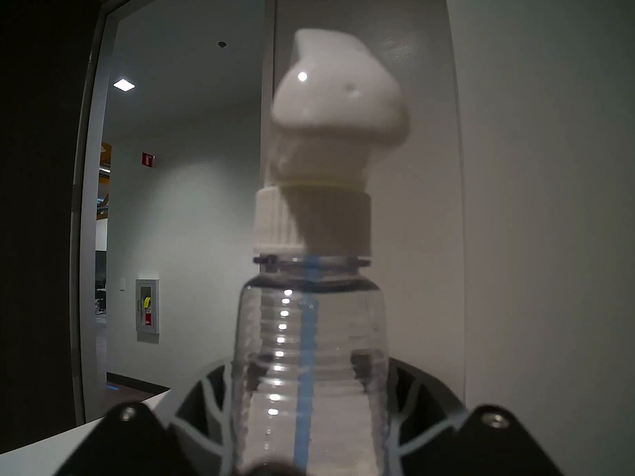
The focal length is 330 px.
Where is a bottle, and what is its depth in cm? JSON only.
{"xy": [309, 369], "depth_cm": 8.6}
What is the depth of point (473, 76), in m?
0.40
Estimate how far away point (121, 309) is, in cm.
341.8
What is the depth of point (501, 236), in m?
0.39
